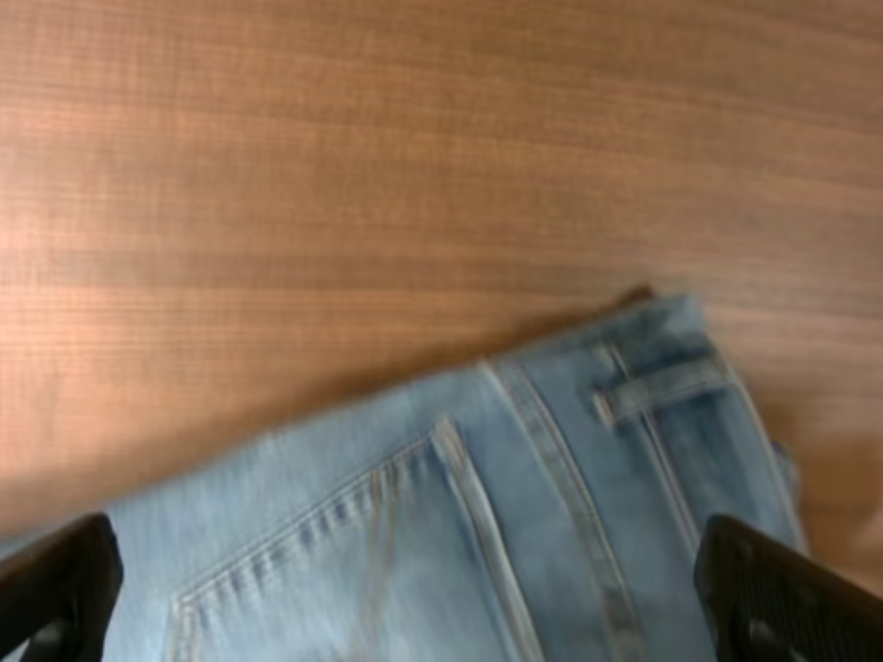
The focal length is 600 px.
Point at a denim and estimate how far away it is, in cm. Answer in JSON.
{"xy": [462, 521], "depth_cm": 25.3}
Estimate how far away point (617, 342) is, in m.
0.264
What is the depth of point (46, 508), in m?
0.223
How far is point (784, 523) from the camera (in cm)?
28.3
